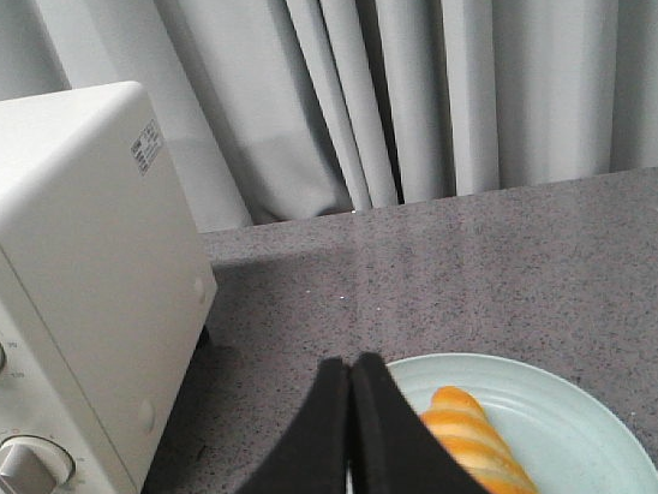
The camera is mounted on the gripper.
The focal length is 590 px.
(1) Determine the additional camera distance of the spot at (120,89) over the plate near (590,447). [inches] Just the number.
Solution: 2.4
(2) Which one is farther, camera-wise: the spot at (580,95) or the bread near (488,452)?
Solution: spot at (580,95)
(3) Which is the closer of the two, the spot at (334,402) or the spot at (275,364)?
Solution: spot at (334,402)
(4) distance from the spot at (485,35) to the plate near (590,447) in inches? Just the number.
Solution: 14.7
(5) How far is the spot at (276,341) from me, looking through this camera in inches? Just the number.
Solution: 18.6
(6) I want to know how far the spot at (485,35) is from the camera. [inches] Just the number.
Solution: 21.2
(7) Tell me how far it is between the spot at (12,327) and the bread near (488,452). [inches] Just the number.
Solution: 8.9
